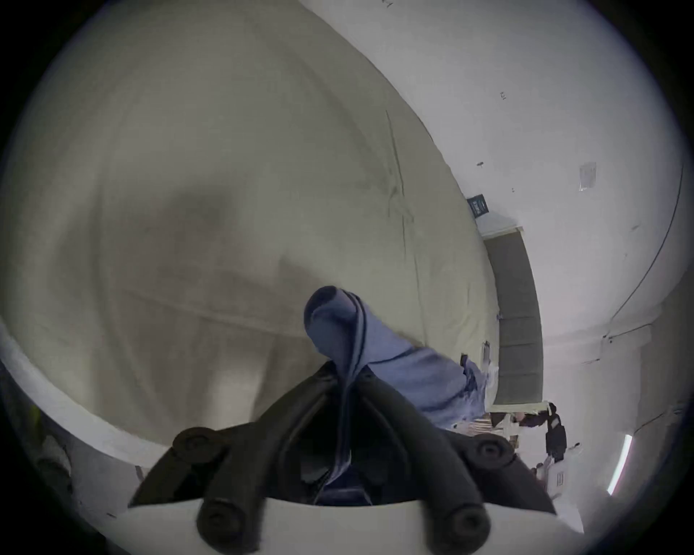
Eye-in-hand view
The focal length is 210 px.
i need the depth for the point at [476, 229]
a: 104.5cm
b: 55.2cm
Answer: a
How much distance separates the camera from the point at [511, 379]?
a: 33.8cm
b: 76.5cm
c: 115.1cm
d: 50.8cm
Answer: b
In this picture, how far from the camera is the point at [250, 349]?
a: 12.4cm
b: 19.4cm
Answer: a
